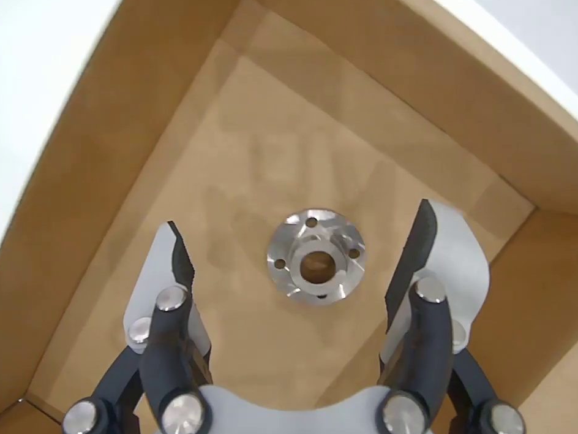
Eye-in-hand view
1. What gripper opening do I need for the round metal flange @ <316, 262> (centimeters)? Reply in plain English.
The real-world width of the round metal flange @ <316, 262> is close to 5.5 cm.
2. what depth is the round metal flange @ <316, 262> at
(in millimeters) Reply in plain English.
The estimated depth of the round metal flange @ <316, 262> from the camera is 168 mm.
